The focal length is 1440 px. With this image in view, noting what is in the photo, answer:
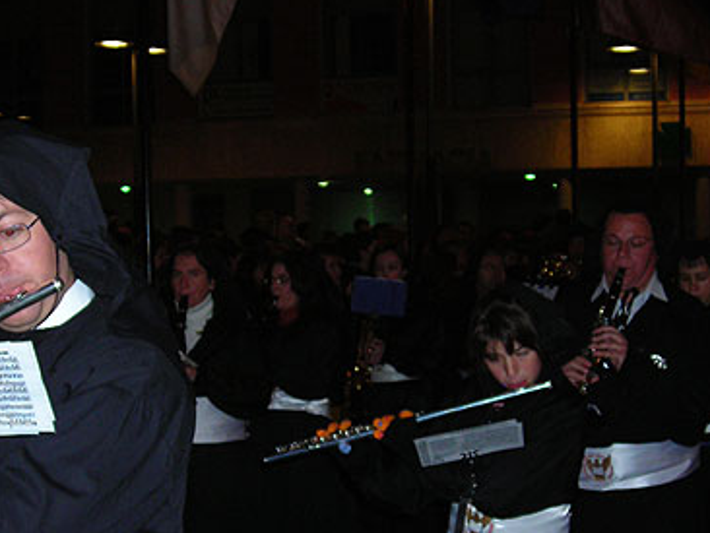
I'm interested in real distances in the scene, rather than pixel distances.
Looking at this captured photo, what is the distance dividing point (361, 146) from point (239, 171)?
3026mm

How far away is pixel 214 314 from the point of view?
7.69m

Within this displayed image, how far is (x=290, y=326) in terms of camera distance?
28.0 feet

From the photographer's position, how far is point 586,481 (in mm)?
5921

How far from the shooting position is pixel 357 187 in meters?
34.4

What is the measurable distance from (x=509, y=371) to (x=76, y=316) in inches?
103

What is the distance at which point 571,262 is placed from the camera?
12583 millimetres

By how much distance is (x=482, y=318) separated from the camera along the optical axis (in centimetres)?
537

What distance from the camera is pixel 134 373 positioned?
9.43 feet

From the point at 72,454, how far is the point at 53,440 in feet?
0.15

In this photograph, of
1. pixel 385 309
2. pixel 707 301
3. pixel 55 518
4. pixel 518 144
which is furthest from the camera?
pixel 518 144

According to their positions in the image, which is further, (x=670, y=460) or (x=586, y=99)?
(x=586, y=99)

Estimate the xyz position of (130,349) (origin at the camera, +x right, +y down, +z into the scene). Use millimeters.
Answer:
(-453, 169, 2912)

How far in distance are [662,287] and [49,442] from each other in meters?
3.95

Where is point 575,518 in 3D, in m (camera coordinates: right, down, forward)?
(0.91, 1.04, 5.92)

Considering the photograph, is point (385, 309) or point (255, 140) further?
point (255, 140)

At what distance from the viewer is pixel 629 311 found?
20.0ft

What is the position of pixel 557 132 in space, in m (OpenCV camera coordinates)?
(4.43, -2.92, 31.71)

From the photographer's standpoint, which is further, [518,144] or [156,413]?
[518,144]

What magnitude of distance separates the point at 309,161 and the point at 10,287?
3028cm

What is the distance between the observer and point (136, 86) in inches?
332

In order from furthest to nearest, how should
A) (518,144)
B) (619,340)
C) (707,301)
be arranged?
(518,144), (707,301), (619,340)

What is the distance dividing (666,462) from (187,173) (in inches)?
1123
